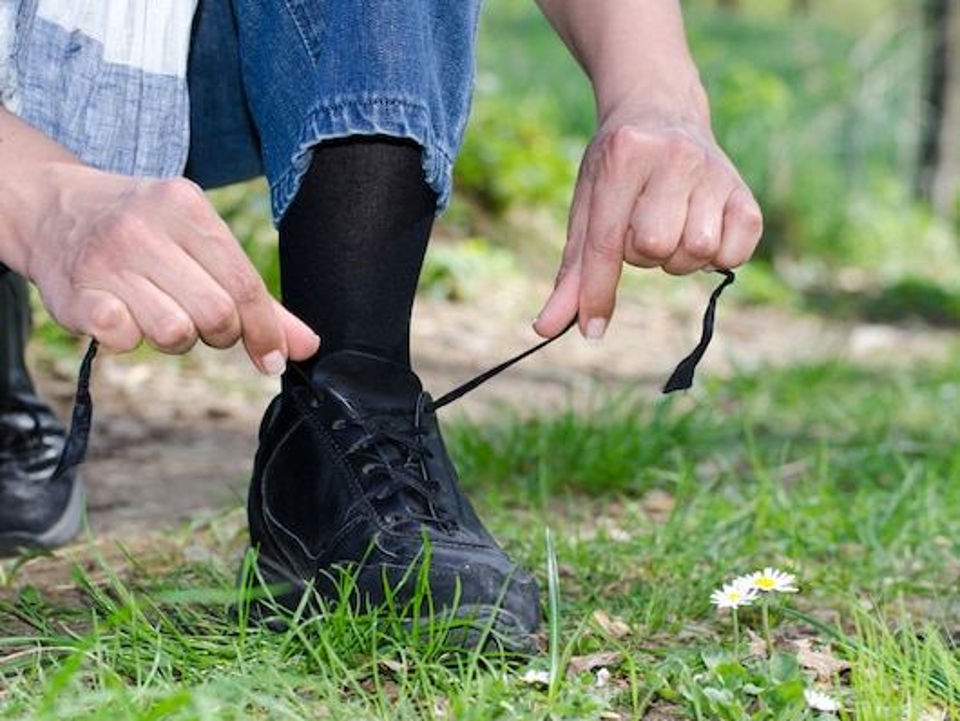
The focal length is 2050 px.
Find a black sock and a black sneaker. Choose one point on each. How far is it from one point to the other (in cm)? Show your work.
Black sock: at (357, 245), depth ≈ 104.0 cm
Black sneaker: at (375, 504), depth ≈ 104.1 cm
Gap in the image plane ≈ 13.1 cm
Depth gap = 104.1 − 104.0 = 0.1 cm
Total distance = √(gap in the image plane² + depth gap²) = √(13.1² + 0.1²) = 13.1 cm
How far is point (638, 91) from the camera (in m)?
1.043
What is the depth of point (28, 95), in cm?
104.3
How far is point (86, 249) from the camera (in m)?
0.859
